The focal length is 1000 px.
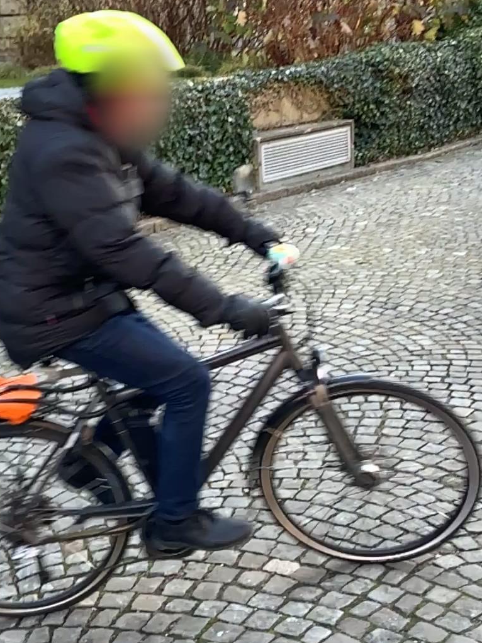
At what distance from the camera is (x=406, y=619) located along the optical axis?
2965 millimetres

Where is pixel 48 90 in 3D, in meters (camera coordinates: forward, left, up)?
(2.48, 0.49, 0.58)

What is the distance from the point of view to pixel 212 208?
3056 millimetres

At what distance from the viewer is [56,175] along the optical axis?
246cm

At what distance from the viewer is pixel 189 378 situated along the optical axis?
9.07 feet

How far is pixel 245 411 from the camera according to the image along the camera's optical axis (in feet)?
9.93

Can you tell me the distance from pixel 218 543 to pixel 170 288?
85cm

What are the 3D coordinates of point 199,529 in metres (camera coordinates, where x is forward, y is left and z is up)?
(2.98, 0.12, -0.61)

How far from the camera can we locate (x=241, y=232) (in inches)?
119

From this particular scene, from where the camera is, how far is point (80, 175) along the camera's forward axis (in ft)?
8.11

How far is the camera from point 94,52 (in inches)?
95.1

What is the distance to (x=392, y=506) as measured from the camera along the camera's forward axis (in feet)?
12.1

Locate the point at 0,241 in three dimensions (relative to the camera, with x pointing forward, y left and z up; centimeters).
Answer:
(259, 63, 21)
